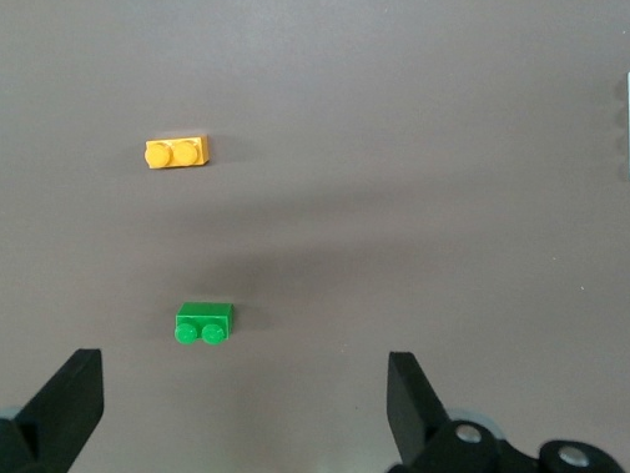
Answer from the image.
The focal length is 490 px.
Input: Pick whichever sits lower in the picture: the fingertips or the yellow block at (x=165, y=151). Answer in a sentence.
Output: The fingertips are lower in the picture.
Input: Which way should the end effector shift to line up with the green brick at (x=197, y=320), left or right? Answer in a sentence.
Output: With respect to the fingers, the green brick at (x=197, y=320) is located on the left.
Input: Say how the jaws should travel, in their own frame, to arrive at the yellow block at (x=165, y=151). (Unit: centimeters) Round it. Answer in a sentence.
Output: Getting the fingertips onto the yellow block at (x=165, y=151) requires moving 11 centimetres left, 6 centimetres up and 38 centimetres forward.
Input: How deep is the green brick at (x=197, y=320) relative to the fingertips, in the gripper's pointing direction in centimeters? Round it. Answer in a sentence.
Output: Only counting the approach direction, the green brick at (x=197, y=320) is forward of the fingertip plane by 40 centimetres.
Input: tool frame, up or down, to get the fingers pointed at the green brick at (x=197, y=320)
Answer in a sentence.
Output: In the end effector's frame, the vertical direction toward the green brick at (x=197, y=320) is down.
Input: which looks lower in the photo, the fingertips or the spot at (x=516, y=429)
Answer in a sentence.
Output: In the photo, the spot at (x=516, y=429) appears lower than the fingertips.
